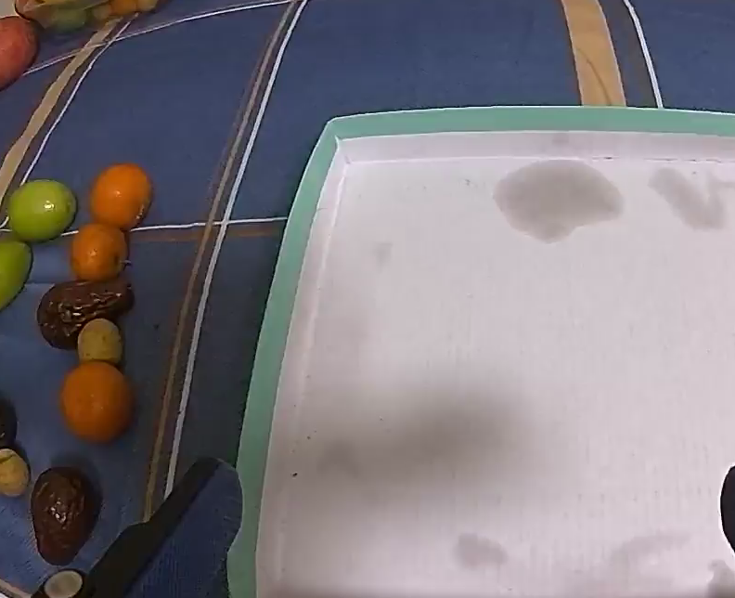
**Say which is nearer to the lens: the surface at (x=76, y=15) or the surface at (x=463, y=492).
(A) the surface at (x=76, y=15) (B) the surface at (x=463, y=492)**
(B) the surface at (x=463, y=492)

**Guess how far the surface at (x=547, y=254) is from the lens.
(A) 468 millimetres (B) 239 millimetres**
(B) 239 millimetres

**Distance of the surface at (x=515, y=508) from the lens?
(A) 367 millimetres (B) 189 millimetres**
(B) 189 millimetres

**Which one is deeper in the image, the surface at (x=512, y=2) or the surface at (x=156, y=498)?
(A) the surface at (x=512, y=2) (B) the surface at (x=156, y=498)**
(A) the surface at (x=512, y=2)

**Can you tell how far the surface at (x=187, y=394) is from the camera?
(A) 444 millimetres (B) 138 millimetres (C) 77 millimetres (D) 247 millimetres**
(D) 247 millimetres

